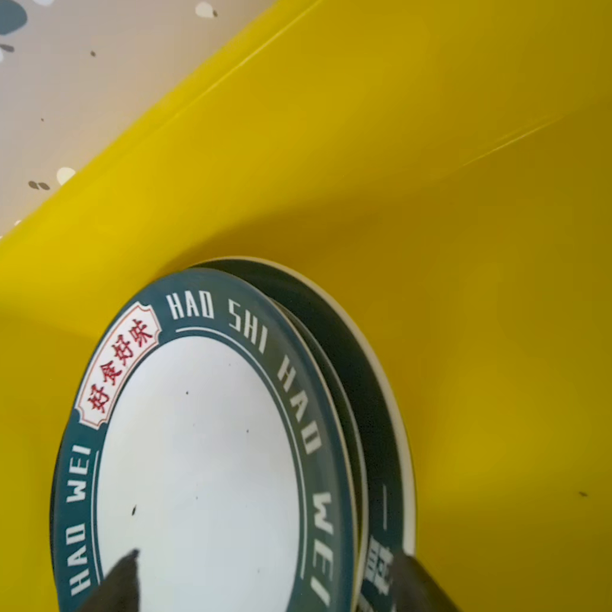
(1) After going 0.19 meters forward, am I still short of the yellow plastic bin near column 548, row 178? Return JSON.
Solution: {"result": false}
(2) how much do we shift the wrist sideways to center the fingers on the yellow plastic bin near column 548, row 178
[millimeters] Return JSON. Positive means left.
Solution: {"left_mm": -107}
